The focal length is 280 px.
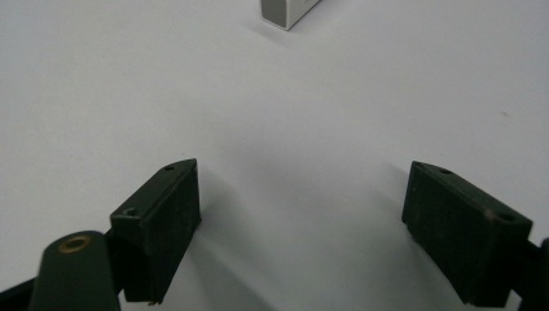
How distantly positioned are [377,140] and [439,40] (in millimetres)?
77

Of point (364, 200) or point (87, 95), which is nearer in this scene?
point (364, 200)

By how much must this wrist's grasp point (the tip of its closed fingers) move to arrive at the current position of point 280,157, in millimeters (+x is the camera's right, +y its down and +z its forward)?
(-6, -6, 2)

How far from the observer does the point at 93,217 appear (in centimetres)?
8.9

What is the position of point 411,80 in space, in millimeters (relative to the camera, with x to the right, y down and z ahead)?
(66, -36, 135)

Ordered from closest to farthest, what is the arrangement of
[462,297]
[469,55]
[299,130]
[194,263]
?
[462,297], [194,263], [299,130], [469,55]

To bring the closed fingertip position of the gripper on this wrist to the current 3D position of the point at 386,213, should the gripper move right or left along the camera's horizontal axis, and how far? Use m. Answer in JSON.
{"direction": "right", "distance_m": 0.033}

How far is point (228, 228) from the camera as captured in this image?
0.101 metres

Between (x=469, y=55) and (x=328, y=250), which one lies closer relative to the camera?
(x=328, y=250)

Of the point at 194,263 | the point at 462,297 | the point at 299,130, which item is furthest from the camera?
the point at 299,130

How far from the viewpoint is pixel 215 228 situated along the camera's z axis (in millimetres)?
100

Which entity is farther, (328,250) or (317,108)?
(317,108)

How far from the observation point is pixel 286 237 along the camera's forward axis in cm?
9.9

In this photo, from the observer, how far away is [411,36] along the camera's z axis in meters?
0.151

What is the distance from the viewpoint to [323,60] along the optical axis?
5.60 inches

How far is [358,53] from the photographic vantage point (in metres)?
0.145

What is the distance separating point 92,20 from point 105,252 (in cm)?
15.9

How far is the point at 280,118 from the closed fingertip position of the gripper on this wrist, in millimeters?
26

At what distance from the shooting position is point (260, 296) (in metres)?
0.090

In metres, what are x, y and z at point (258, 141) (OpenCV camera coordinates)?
(-0.007, -0.006, 0.118)

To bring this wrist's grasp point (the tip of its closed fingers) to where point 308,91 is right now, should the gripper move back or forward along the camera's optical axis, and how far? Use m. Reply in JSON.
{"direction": "forward", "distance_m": 0.019}

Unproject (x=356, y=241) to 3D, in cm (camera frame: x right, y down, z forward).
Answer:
(2.9, 3.0, 9.8)

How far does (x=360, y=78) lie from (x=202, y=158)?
84 mm

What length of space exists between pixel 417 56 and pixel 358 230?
0.324 feet

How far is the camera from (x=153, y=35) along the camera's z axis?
15.2 cm

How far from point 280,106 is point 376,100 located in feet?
0.145
